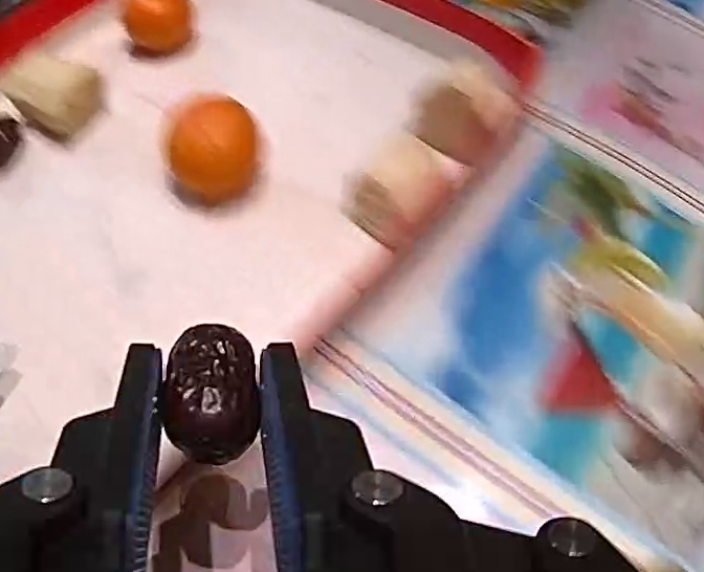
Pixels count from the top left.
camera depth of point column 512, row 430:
19.2 centimetres.
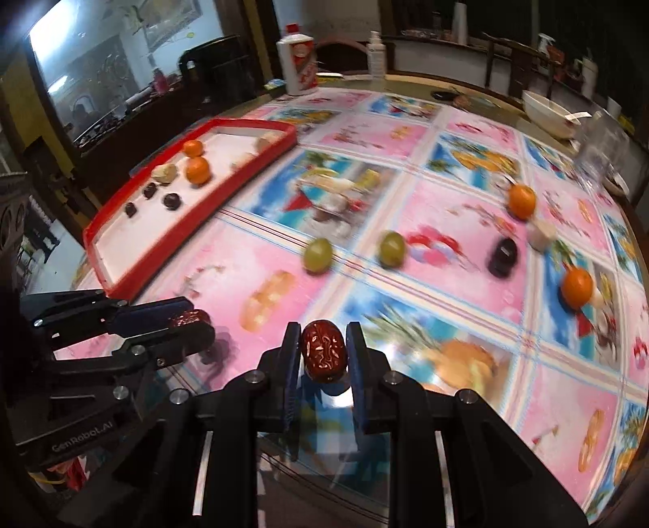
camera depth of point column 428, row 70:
103.8 centimetres.
